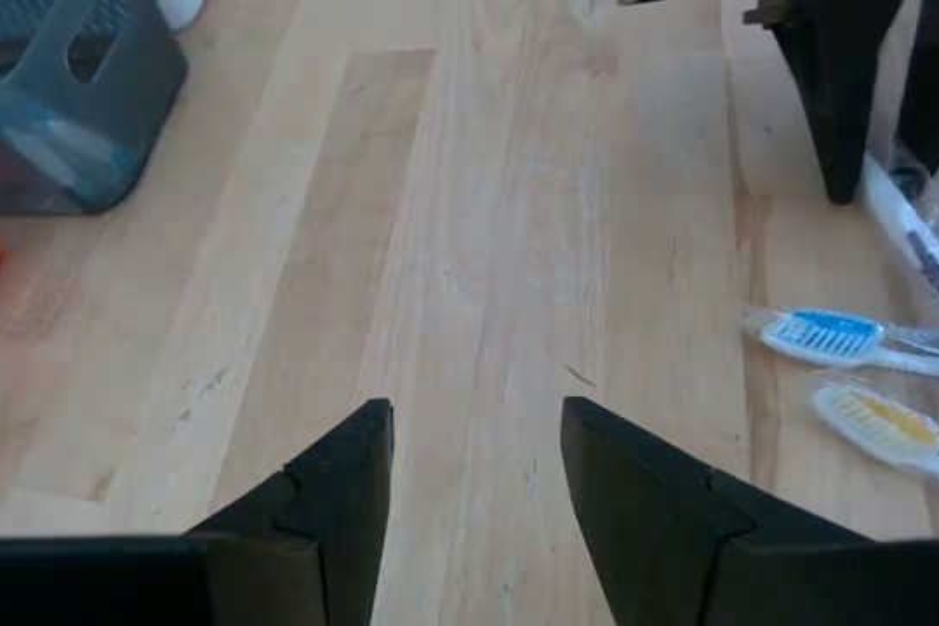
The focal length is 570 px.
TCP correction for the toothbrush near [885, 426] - Right by 14.0 centimetres, down by 3.8 centimetres
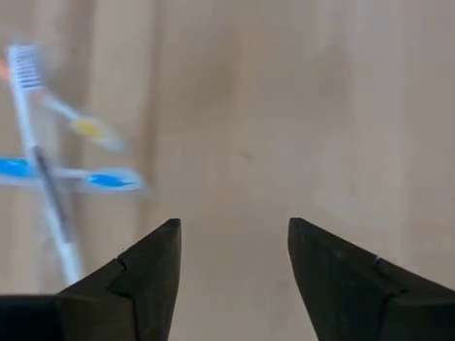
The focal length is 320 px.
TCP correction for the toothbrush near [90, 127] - Left by 8.1 centimetres, up by 1.6 centimetres
